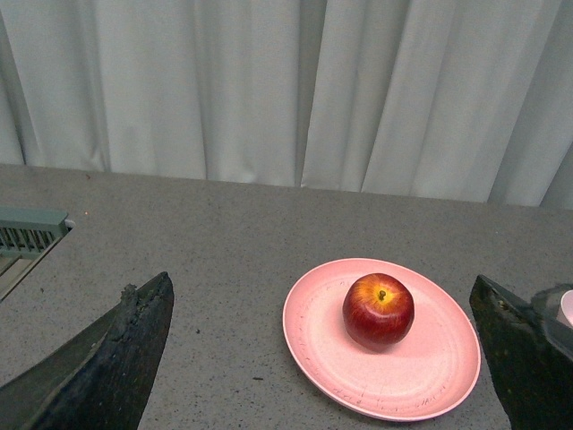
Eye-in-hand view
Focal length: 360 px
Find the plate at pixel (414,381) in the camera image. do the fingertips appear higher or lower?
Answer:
higher
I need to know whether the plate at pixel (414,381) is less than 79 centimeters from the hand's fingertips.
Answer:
yes
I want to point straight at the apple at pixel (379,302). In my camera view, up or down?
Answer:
down
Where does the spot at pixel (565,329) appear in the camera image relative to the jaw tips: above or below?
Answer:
below
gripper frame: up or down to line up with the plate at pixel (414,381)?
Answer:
down
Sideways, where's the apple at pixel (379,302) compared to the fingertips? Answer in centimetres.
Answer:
9.1 right
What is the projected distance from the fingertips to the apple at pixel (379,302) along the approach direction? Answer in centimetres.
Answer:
21.2
